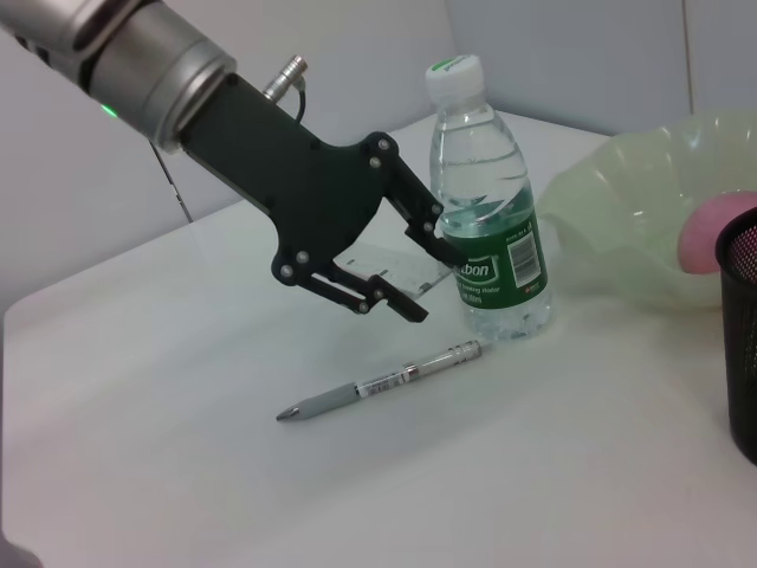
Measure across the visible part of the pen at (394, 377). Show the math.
Actual size ≈ 13.9 cm
Opposite edges: (277, 419), (480, 348)
Size in the image = √((480 - 277)² + (419 - 348)²) = 215 px
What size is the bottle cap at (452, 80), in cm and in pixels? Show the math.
Actual size ≈ 3.2 cm
Opposite edges: (427, 87), (483, 72)
Size in the image = √((483 - 427)² + (87 - 72)²) = 58 px
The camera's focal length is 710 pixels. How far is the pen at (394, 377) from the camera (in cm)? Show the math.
Depth = focal length × actual size / size in the image = 710 × 13.9 / 215 = 45.9 cm
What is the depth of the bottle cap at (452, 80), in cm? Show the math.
Depth = focal length × actual size / size in the image = 710 × 3.2 / 58 = 39.2 cm
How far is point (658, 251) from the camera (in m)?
0.507
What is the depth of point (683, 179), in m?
0.541
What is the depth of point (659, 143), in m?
0.548
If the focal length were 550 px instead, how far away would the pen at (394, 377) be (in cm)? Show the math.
Depth = focal length × actual size / size in the image = 550 × 13.9 / 215 = 35.6 cm
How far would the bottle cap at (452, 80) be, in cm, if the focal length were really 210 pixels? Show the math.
Depth = focal length × actual size / size in the image = 210 × 3.2 / 58 = 11.6 cm
